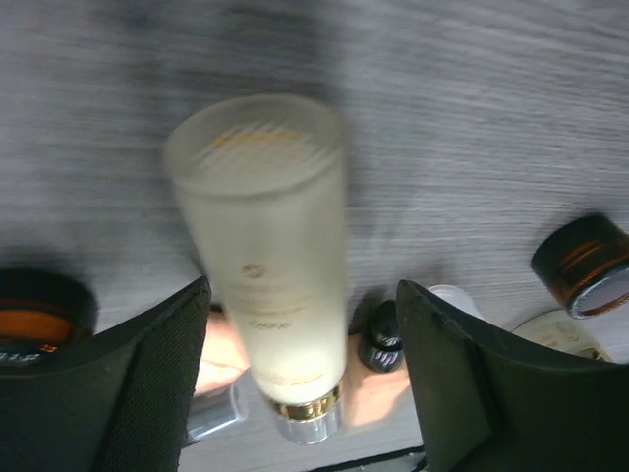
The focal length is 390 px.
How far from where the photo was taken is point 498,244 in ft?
0.614

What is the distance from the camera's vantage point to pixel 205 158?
0.086 meters

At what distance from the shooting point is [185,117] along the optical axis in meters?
0.105

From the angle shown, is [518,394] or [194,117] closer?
[518,394]

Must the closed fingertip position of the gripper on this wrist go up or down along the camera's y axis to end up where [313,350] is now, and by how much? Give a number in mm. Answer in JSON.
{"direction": "down", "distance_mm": 18}

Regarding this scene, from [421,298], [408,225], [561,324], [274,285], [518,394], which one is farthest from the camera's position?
[561,324]

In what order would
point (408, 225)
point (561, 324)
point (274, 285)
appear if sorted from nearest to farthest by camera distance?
point (274, 285) < point (408, 225) < point (561, 324)

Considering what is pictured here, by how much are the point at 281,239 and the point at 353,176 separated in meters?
0.054

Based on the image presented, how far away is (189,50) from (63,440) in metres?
0.085

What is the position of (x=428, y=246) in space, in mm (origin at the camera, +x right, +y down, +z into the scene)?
(51, 4, 174)

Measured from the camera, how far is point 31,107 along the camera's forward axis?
94 millimetres

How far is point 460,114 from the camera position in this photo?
0.419 feet

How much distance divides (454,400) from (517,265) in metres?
0.138

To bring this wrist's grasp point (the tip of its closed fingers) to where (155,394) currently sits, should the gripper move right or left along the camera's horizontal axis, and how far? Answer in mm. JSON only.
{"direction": "left", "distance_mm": 36}

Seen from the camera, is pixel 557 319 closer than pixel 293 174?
No

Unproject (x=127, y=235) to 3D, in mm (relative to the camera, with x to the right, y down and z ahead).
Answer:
(-63, -1, 128)

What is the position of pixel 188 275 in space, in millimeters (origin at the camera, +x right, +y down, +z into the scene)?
(-49, 15, 149)

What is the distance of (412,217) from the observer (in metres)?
0.158

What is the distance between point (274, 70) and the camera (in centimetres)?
10.3

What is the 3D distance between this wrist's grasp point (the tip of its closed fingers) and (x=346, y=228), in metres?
0.027

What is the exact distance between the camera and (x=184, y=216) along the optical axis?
129 millimetres

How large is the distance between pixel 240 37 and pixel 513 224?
14.6cm

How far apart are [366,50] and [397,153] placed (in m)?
0.038

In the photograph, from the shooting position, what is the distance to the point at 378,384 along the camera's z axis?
19.3 cm

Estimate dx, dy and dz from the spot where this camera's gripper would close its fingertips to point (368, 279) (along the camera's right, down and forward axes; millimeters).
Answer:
(28, 1, 31)

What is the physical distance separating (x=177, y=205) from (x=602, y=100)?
155 mm

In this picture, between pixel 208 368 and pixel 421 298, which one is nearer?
pixel 421 298
